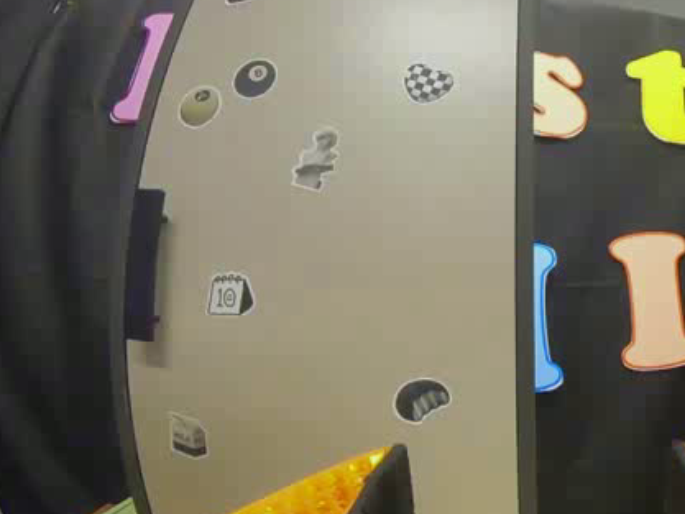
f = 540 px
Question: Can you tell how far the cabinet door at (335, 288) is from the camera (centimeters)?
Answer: about 44.2 centimeters

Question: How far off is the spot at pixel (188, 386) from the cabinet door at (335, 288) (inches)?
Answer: about 6.8 inches

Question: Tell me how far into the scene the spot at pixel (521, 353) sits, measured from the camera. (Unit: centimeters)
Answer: about 40.7 centimeters

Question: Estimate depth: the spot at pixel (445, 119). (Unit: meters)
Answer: about 0.450 meters

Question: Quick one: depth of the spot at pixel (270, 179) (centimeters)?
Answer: about 46.7 centimeters

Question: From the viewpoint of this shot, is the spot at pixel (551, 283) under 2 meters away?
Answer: yes

